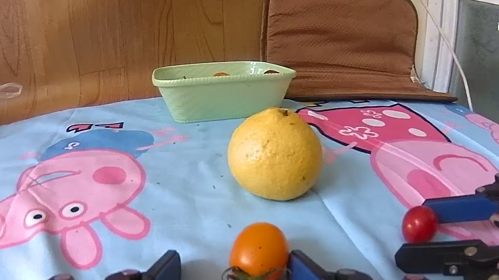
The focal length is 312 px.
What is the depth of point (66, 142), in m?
0.320
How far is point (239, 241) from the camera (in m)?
0.147
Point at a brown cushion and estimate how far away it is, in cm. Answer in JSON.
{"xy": [343, 36], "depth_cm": 54.4}
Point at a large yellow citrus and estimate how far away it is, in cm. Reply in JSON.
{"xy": [275, 153], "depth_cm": 19.2}
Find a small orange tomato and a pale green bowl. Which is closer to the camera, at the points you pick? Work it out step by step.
Small orange tomato: at (259, 249), depth ≈ 14.1 cm
Pale green bowl: at (222, 95), depth ≈ 34.2 cm
Comparison: 14.1 < 34.2
Closer to the camera: small orange tomato
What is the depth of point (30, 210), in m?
0.202
